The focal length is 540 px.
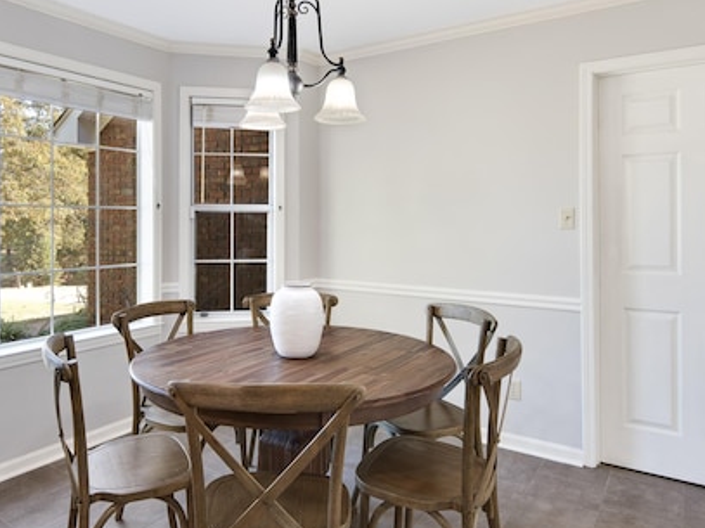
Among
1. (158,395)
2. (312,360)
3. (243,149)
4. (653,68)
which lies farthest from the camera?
(243,149)

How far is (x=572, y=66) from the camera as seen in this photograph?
3007 millimetres

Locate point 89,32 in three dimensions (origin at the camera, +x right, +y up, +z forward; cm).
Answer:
(-151, 133, 292)

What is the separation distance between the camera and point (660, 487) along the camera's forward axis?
2.84m

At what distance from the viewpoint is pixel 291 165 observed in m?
3.67

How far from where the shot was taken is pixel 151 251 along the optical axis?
3313 mm

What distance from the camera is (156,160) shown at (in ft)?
10.8

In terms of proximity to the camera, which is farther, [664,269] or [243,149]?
[243,149]

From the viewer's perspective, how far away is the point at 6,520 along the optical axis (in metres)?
2.20

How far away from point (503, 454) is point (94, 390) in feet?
7.88

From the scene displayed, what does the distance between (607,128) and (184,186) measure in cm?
251

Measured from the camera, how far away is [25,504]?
92.1 inches

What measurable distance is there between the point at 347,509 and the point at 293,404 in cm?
48

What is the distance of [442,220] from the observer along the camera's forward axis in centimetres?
340

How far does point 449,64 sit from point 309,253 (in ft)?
5.03

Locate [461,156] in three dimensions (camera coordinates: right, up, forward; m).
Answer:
(0.65, 0.66, 3.33)

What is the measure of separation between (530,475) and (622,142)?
182 centimetres

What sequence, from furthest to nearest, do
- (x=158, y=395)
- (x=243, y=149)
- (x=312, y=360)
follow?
1. (x=243, y=149)
2. (x=312, y=360)
3. (x=158, y=395)

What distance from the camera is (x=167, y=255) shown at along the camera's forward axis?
3.41 metres

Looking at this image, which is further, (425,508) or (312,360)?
(312,360)

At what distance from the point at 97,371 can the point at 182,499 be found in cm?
106

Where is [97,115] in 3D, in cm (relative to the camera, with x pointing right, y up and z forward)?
(-154, 90, 308)

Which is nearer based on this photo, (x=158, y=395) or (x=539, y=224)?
(x=158, y=395)
